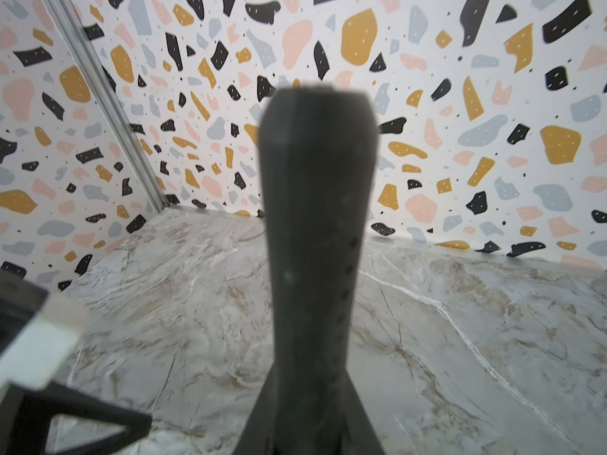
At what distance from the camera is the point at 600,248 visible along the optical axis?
1.381ft

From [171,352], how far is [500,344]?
0.473m

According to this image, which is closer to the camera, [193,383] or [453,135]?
[193,383]

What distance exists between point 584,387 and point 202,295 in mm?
548

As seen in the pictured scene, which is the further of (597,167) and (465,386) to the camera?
(597,167)

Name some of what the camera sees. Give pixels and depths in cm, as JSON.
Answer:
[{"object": "tabletop", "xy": [507, 338], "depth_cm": 35.6}]

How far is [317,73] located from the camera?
17.21 inches

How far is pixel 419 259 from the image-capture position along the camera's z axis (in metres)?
0.481

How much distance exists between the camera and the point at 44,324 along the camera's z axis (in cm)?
11.6

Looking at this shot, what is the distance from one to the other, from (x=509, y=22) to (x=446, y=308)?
0.366 meters

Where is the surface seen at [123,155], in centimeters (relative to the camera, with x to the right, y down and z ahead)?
(-46.0, -17.1, 67.8)

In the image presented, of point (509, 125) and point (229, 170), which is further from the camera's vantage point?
point (229, 170)

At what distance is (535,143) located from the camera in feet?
1.244

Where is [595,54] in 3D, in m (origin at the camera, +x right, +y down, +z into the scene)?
(0.352, -0.194, 0.308)

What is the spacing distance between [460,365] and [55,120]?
2.738 ft

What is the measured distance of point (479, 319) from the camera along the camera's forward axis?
0.380 metres

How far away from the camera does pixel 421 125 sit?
42.4 cm

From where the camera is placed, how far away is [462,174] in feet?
1.445
